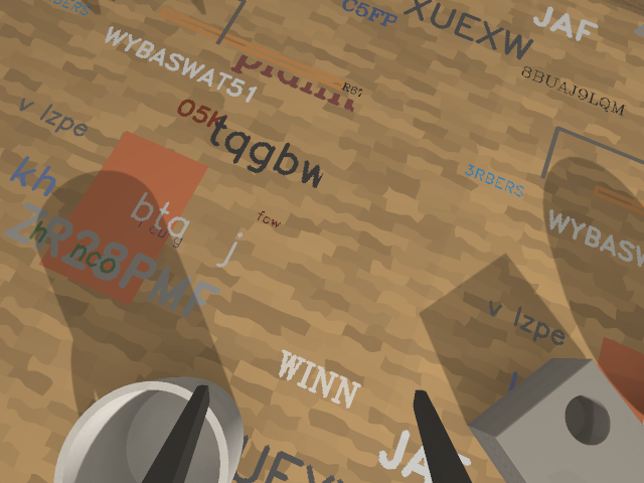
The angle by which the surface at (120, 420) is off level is 88°.
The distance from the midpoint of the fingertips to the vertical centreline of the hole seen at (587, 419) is 0.158 metres.
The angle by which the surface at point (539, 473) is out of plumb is 90°.
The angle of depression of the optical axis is 74°.
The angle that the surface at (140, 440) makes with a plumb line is 90°.
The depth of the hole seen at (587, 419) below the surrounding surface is 0.021 metres.
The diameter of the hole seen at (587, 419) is 0.026 metres.
